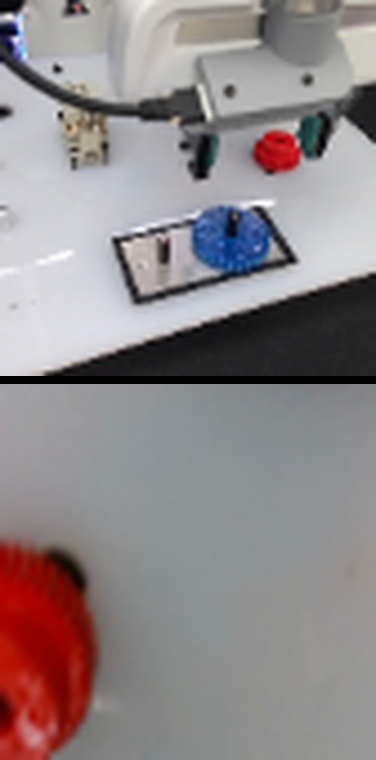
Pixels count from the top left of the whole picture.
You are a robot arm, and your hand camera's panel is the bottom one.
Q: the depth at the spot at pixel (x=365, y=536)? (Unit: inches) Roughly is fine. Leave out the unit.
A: 13
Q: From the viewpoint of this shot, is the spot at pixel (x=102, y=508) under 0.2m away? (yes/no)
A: No.
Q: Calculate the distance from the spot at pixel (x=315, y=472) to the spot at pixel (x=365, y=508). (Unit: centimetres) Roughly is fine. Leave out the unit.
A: 4
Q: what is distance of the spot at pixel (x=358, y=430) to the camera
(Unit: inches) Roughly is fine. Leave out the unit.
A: 12
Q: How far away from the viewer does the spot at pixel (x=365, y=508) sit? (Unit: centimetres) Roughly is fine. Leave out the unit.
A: 32
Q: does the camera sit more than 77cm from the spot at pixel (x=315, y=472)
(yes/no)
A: No.
